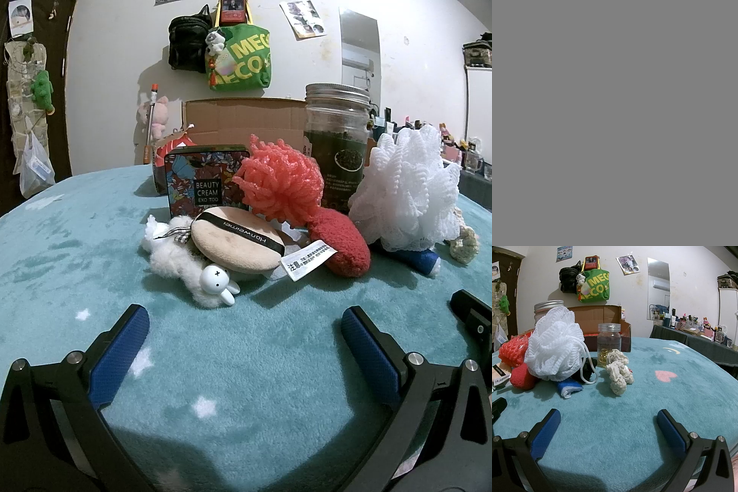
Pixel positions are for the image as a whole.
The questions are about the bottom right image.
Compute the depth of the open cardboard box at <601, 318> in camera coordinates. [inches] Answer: ~19.1 inches
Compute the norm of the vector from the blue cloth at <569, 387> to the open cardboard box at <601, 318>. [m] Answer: ~0.437 metres
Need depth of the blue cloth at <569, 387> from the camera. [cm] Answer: ~12.8 centimetres
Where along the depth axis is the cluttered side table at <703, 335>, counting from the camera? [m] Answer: ~0.998 metres
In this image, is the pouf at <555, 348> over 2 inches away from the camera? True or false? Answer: True
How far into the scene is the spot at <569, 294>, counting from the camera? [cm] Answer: ~106.1 centimetres
